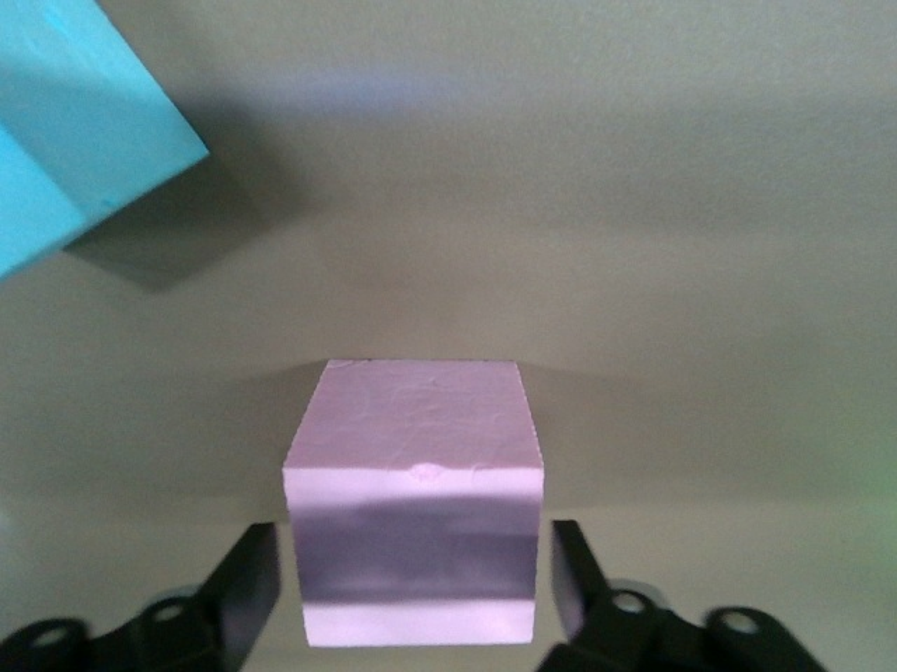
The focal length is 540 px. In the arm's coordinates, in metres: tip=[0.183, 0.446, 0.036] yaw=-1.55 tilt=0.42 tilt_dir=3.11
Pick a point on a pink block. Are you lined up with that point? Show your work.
Pink block: pixel (412, 490)
Going straight down, the gripper lands at: (416, 535)
Gap right in the image ~ 0.003 m
Gap up in the image ~ 0.042 m
Image right, in the arm's axes = (cos(yaw), sin(yaw)) = (cos(-1.55), sin(-1.55)) = (0.021, -1.000)
Image up, in the arm's axes = (-sin(yaw), cos(yaw)) = (1.000, 0.021)
Move = gap right * image right + gap up * image up = 0.003 * (0.021, -1.000) + 0.042 * (1.000, 0.021) = (0.042, -0.002) m
Target = tip + move = (0.183, 0.446) + (0.042, -0.002) = (0.225, 0.444) m
Distance to move = sqrt(0.042**2 + (-0.002)**2) = 0.042 m
Lined up (within 0.02 m)? 0.042 >= 0.02, so no
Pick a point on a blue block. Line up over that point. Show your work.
Blue block: pixel (72, 126)
Going straight down, the gripper lands at: (416, 535)
Gap right in the image ~ -0.058 m
Gap up in the image ~ 0.119 m
Image right, in the arm's axes = (cos(yaw), sin(yaw)) = (cos(-1.55), sin(-1.55)) = (0.021, -1.000)
Image up, in the arm's axes = (-sin(yaw), cos(yaw)) = (1.000, 0.021)
Move = gap right * image right + gap up * image up = -0.058 * (0.021, -1.000) + 0.119 * (1.000, 0.021) = (0.118, 0.060) m
Target = tip + move = (0.183, 0.446) + (0.118, 0.060) = (0.301, 0.506) m
Distance to move = sqrt(0.118**2 + 0.060**2) = 0.132 m
Lined up to begin with (within 0.02 m)? 0.132 >= 0.02, so no
